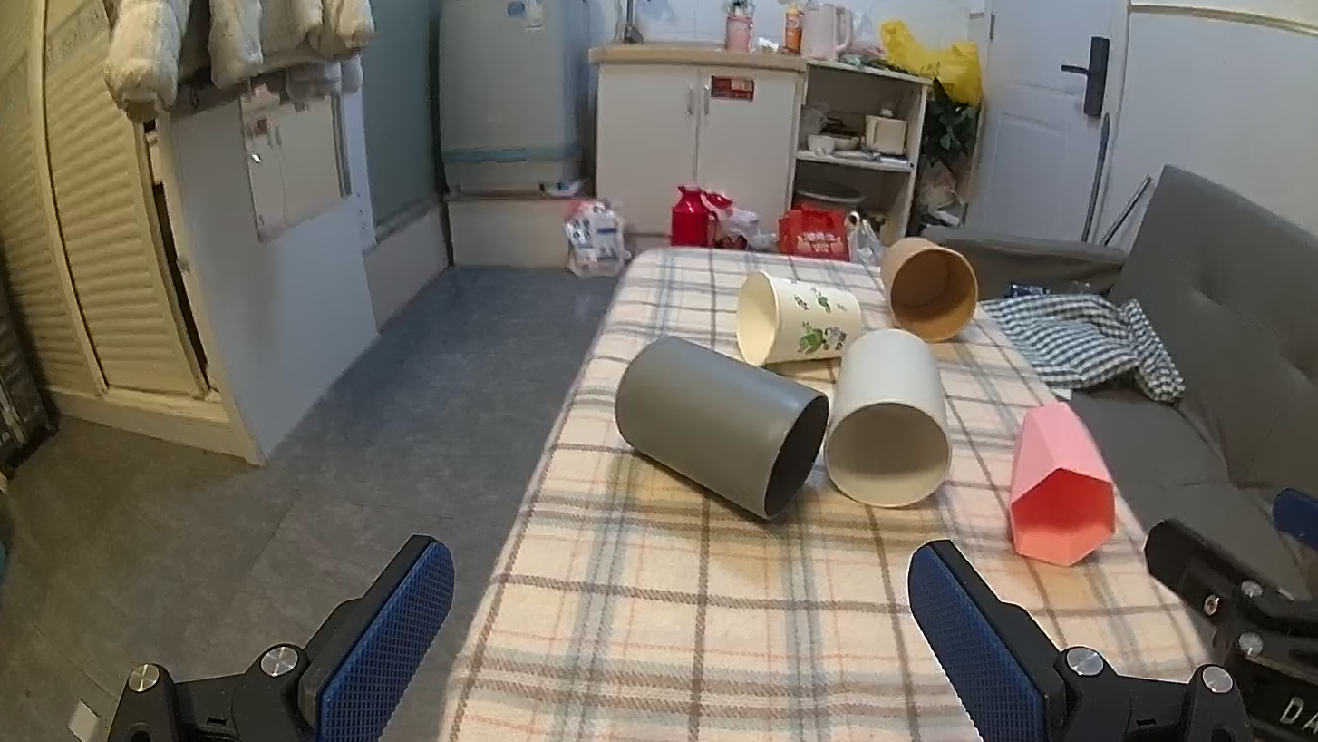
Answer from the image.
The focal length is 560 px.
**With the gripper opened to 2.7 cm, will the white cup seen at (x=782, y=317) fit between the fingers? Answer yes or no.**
no

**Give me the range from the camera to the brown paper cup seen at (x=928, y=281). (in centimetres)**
around 49.7 cm

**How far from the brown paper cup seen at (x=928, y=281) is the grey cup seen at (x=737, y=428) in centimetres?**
around 33.8 cm

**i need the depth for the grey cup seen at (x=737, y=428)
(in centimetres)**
around 26.4 cm

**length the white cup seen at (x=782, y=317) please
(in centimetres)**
around 9.9 cm

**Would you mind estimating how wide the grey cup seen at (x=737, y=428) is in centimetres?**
around 6.5 cm

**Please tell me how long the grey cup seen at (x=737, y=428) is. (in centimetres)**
around 11.7 cm

